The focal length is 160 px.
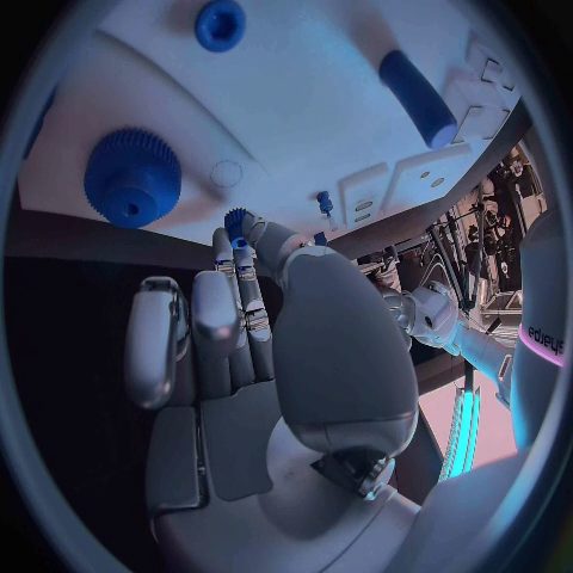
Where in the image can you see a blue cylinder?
(418, 96)

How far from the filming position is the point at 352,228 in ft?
0.895

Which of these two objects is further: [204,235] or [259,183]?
[204,235]

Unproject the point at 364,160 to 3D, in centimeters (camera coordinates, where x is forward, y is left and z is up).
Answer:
(11.3, -7.1, 8.7)

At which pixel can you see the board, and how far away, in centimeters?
[310, 121], 6.9 centimeters

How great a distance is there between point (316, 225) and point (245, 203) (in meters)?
0.123

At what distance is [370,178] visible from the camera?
5.14 inches

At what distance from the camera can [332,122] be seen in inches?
2.82

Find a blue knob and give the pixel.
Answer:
(219,23)

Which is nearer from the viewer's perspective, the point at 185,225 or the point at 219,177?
the point at 219,177

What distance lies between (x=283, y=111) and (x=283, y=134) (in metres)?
0.013

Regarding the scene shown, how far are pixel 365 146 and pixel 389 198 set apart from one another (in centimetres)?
11.4

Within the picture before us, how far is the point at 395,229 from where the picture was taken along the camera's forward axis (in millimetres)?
366

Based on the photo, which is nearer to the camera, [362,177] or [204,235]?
[362,177]

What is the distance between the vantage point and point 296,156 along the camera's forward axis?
0.093 m

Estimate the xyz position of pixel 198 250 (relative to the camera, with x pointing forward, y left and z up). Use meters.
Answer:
(0.186, 0.107, 0.036)

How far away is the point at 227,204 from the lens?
0.129 meters

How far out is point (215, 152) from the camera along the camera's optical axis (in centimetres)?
7.9

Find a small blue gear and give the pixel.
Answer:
[234, 220]

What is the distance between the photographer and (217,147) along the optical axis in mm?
76

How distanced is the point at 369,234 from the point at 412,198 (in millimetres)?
160

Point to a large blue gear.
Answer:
(131, 177)
